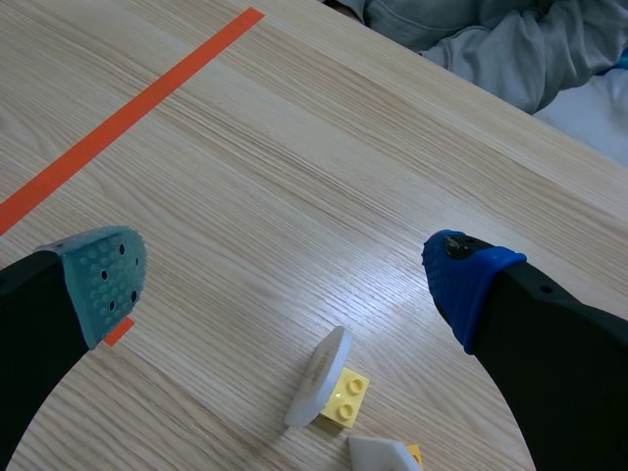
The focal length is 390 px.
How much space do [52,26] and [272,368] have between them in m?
0.373

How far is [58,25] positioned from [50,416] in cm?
34.5

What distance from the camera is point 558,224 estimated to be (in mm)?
353

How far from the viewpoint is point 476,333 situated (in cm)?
9.8

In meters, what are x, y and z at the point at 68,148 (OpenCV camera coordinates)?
(-0.202, -0.068, 0.304)

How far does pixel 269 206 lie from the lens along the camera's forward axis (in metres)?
0.312

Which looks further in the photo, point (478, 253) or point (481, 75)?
point (481, 75)

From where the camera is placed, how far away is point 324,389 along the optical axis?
180 millimetres

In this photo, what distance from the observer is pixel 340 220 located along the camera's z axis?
317 millimetres

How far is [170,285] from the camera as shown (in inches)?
10.69

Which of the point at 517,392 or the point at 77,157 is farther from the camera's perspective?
the point at 77,157

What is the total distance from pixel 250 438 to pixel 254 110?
0.876ft

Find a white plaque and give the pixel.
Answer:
(319, 378)

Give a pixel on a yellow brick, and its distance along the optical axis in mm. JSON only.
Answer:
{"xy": [342, 397], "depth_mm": 233}

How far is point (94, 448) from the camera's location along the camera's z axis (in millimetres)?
223

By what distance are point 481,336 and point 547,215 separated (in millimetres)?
314

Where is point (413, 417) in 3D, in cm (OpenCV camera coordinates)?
(6.4, 12.6, 26.1)

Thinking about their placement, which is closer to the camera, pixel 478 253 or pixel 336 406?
pixel 478 253

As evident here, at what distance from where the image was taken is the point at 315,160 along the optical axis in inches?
13.34
